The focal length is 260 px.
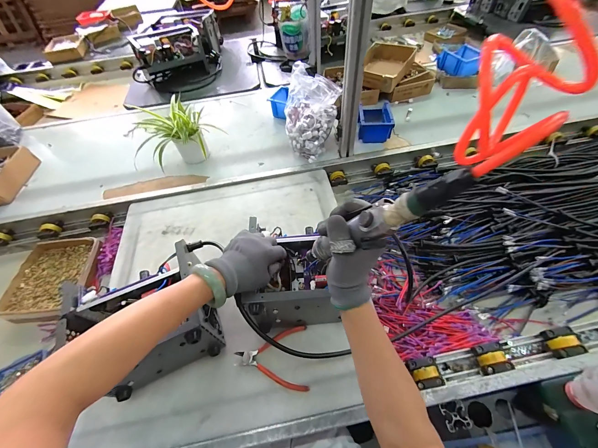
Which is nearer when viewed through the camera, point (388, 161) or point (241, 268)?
point (241, 268)

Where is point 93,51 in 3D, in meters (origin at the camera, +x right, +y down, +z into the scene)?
(-1.174, -0.988, 1.476)

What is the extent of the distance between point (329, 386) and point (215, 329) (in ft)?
0.77

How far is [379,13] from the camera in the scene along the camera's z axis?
150.7 cm

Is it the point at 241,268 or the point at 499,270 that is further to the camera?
the point at 499,270

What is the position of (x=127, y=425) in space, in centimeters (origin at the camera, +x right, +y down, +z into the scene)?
(-31.1, 36.5, 46.7)

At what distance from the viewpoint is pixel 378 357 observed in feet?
1.07

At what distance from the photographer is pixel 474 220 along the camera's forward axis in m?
0.70

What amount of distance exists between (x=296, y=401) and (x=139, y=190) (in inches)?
28.35

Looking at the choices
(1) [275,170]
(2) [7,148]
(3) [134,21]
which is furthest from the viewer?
(3) [134,21]

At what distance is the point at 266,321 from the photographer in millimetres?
520

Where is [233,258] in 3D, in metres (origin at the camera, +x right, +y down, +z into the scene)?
(-0.101, 0.053, 0.397)

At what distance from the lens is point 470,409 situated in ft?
1.57

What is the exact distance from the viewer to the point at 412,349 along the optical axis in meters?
0.54

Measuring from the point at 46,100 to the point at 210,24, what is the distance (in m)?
0.91

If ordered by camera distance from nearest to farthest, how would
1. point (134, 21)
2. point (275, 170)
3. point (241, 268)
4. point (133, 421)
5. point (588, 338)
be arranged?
1. point (241, 268)
2. point (133, 421)
3. point (588, 338)
4. point (275, 170)
5. point (134, 21)

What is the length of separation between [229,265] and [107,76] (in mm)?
1701

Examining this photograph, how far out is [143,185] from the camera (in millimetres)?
800

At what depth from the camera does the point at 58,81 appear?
4.700ft

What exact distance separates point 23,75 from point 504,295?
94.47 inches

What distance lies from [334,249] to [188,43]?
1.32m

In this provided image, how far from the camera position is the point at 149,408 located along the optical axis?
0.48m

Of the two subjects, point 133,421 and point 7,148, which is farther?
point 7,148
